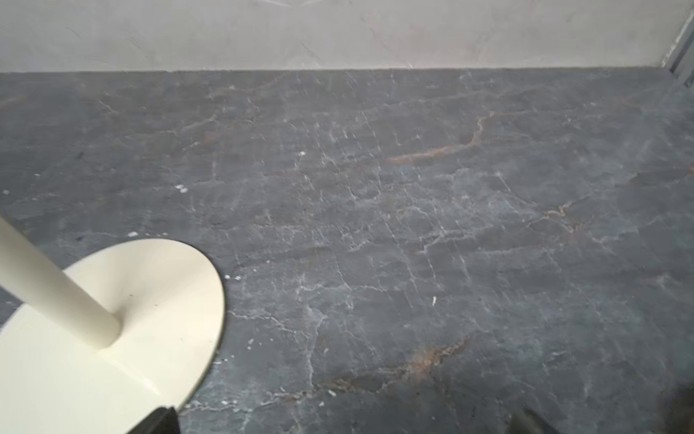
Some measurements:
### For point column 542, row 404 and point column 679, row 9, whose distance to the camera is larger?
Point column 679, row 9.

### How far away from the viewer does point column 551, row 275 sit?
Approx. 0.212 m.

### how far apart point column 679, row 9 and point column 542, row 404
Approx. 0.426 m.

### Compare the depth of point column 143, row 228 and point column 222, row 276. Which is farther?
Point column 143, row 228.

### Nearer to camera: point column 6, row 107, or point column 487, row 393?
Point column 487, row 393.

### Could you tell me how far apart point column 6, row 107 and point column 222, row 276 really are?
Approx. 0.406 m.

